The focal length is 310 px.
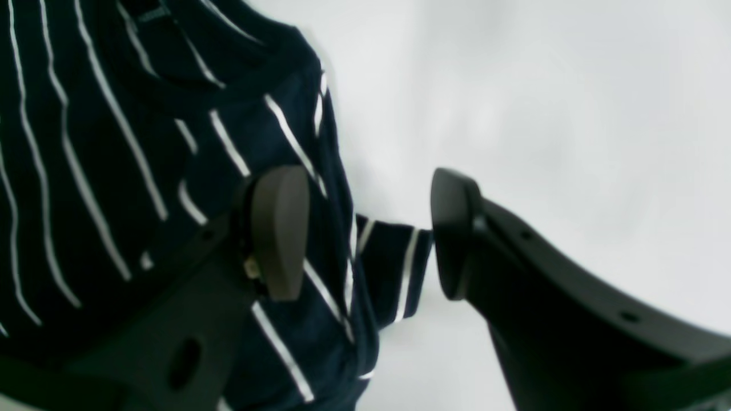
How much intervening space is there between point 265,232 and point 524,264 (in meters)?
0.061

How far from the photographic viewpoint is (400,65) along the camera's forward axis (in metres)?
0.152

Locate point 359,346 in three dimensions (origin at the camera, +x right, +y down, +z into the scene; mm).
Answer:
(-3, 63, 141)

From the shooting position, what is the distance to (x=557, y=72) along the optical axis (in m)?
0.145

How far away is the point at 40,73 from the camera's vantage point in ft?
0.552

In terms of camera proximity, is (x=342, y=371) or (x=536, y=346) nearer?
(x=536, y=346)

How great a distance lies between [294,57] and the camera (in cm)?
14.9

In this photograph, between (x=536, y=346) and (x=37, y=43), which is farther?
(x=37, y=43)

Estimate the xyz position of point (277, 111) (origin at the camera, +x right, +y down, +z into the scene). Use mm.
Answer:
(-41, -43, 143)

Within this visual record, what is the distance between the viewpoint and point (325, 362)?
139 millimetres

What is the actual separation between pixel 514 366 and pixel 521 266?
26 millimetres

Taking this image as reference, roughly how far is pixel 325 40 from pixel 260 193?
10.7cm

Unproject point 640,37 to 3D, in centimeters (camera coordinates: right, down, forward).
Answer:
(12.6, -7.7, 14.1)

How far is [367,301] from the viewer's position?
0.141m

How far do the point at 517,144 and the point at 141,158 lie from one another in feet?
0.604

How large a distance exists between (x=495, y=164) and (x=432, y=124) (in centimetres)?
3.5

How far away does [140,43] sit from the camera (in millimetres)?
164

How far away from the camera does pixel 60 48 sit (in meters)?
0.167

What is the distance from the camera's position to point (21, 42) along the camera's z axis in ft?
0.558

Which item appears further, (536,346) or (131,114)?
(131,114)

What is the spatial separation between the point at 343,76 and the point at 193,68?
7.7 cm
